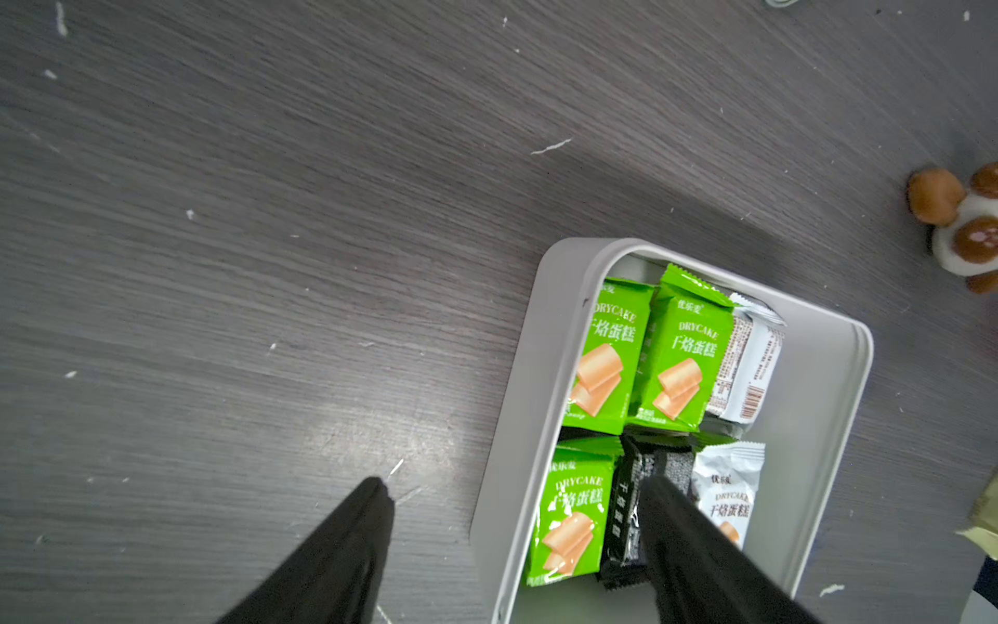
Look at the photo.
1. Which way should I jog the tool to line it up with the white packet seen at (725, 464), left or right?
right
2. Fingertips: closer than 10cm to the storage box seen at (823, 369)?
no
3. does the gripper need to shift left to line up with the green cookie packet seen at (691, 323)
no
4. fingertips to the green cookie packet seen at (691, 323), forward component along the tool axis only?
around 9.6cm
5. Does the TCP fall short of the white packet seen at (725, 464) after 4cm along its heading?
yes
